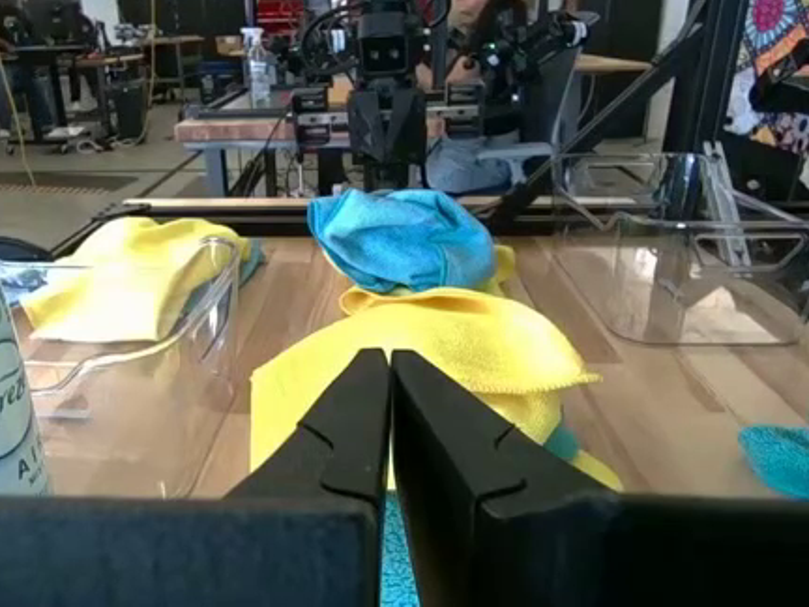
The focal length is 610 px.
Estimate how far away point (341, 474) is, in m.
0.063
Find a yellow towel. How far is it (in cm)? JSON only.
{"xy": [115, 304], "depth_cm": 51.2}
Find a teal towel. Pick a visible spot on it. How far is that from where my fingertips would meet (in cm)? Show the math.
Where the fingertips would meet: pixel (393, 381), depth ≈ 11.0 cm
Teal towel: pixel (401, 238), depth ≈ 56.2 cm
Ahead = object depth - fingertip depth = 56.2 - 11.0 = 45.2 cm
Right of the fingertips ≈ 4.9 cm
Down from the fingertips ≈ -5.3 cm
Straight-line distance = sqrt(ahead^2 + right^2 + down^2) = sqrt(45.2^2 + 4.9^2 + (-5.3)^2) = 45.8 cm
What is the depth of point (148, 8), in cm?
461.9
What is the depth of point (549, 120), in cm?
197.1
